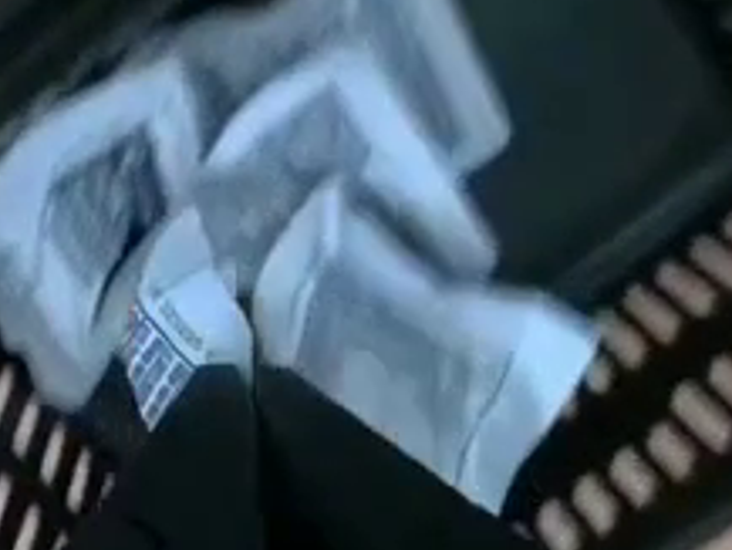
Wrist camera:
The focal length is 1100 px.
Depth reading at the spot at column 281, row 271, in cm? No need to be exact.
About 15 cm.
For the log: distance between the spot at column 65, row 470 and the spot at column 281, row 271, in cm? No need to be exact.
Close to 6 cm.
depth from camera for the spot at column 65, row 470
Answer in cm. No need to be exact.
Around 18 cm.
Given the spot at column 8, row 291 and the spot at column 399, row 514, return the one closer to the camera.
Going with the spot at column 399, row 514.
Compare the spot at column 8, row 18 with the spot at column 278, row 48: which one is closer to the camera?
It looks like the spot at column 8, row 18 is nearer.
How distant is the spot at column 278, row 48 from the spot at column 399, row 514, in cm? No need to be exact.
Around 10 cm, point to point.
